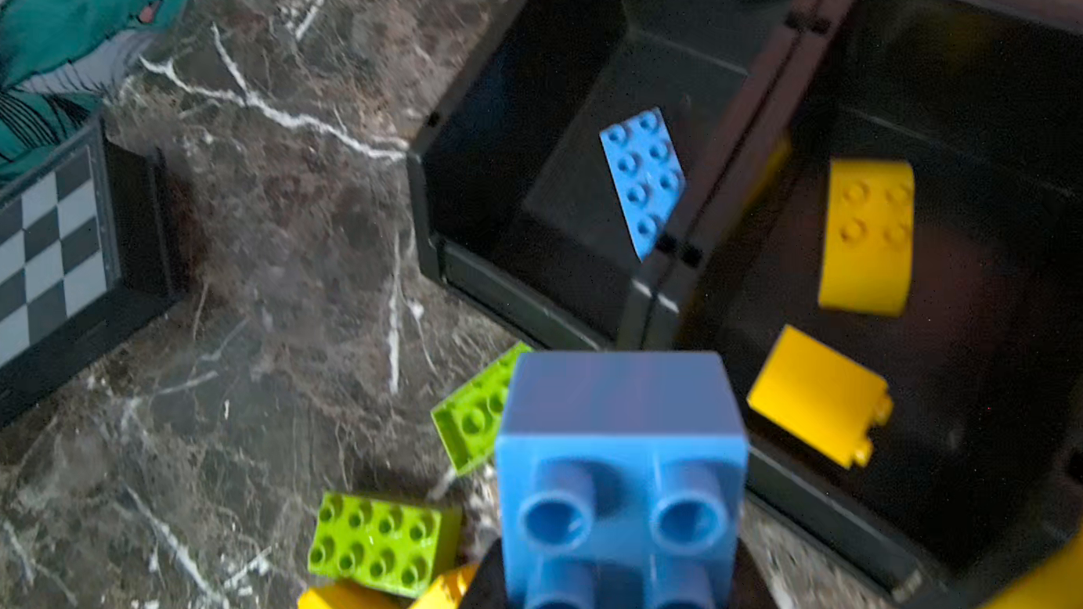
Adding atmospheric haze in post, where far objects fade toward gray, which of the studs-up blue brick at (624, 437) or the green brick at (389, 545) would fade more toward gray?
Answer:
the green brick
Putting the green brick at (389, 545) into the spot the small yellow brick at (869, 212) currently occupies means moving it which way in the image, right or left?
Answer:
right
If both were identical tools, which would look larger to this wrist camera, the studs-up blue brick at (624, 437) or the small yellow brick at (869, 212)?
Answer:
the studs-up blue brick
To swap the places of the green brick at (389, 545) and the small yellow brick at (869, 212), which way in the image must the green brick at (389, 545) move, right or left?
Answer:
right
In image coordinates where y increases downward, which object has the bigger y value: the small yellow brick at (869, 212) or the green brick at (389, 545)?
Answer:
the green brick
